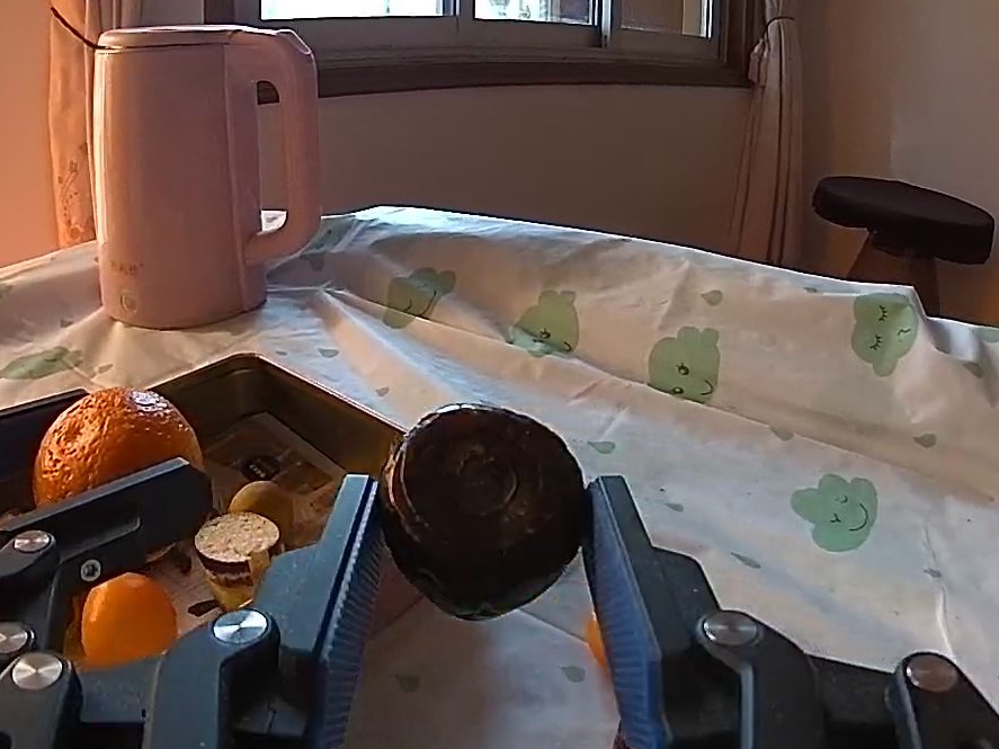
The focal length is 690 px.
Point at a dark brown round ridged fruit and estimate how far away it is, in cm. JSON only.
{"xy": [481, 527], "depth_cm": 10.9}
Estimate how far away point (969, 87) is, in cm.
183.0
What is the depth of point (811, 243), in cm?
230.6
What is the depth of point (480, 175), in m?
1.59
